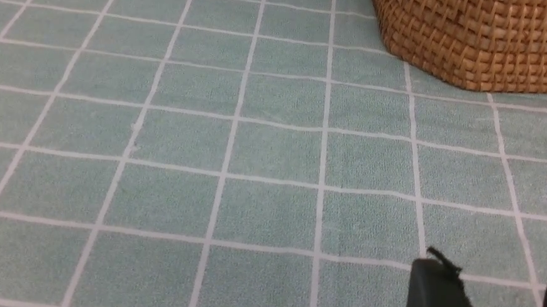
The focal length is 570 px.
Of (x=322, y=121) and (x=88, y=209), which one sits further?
(x=322, y=121)

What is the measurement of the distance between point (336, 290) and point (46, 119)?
0.171 m

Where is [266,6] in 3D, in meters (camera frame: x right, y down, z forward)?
(-0.005, -0.102, 0.394)

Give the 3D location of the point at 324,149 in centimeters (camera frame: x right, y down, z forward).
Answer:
(2.7, -0.2, 29.5)

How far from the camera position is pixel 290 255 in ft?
0.803

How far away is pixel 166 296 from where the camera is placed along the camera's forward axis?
22.6cm

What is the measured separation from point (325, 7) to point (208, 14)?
83 millimetres

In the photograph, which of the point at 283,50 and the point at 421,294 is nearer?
the point at 421,294

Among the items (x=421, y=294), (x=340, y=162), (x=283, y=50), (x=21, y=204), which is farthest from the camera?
(x=283, y=50)

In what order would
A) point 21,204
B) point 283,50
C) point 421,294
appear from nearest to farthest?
point 421,294 < point 21,204 < point 283,50

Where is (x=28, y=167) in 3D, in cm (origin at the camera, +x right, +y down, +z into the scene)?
(-11.5, 0.7, 26.9)

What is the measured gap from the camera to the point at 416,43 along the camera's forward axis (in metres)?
0.346

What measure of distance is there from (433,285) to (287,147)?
196 mm

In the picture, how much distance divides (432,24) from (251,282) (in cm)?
19.3

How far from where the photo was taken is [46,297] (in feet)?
0.728

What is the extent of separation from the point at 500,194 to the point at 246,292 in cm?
13.9

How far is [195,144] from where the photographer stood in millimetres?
290

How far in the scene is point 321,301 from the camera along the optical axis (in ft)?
0.756

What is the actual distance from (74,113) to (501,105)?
24.1cm

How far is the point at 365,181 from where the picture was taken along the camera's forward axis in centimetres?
28.1

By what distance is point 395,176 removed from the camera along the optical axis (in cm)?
28.5

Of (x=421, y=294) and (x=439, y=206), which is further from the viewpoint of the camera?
(x=439, y=206)

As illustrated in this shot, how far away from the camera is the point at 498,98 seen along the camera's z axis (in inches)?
13.33
